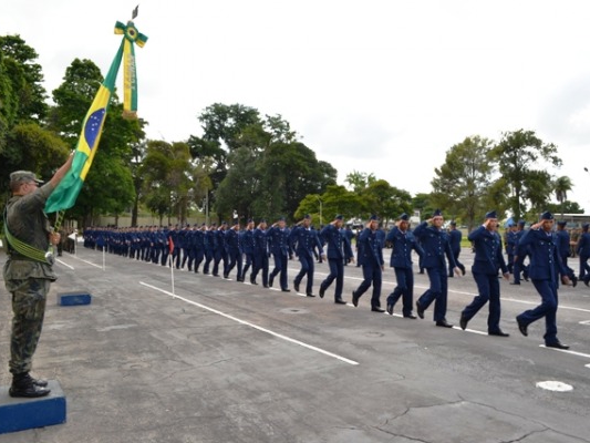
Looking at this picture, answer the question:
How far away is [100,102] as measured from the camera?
6225 mm

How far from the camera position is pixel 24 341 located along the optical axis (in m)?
4.73

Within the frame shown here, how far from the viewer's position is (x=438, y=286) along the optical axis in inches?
369

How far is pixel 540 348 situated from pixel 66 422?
6.18 meters

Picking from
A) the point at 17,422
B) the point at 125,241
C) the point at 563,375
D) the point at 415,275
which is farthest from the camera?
the point at 125,241

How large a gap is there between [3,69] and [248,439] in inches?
1416

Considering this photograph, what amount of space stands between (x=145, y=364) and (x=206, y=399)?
1737mm

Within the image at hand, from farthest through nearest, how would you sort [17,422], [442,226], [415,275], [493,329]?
[415,275] > [442,226] > [493,329] > [17,422]

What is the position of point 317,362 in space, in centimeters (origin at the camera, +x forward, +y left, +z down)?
(675, -28, 180)

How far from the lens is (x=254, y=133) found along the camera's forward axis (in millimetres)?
68480

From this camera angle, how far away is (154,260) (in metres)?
27.3

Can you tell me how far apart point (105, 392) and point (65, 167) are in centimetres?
245

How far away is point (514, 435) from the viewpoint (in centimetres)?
433

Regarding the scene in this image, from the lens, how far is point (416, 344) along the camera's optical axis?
7.74 m

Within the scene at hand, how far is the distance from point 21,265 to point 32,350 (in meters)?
0.78

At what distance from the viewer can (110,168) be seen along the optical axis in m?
50.5

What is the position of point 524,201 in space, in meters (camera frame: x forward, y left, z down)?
(54.43, -23.73, -2.12)

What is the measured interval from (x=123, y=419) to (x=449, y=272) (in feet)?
53.2

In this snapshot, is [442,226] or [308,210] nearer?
[442,226]

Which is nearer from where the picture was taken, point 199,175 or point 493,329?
point 493,329

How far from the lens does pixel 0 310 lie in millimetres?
11608

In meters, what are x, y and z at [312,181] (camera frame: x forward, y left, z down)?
(69.78, -2.34, -5.33)
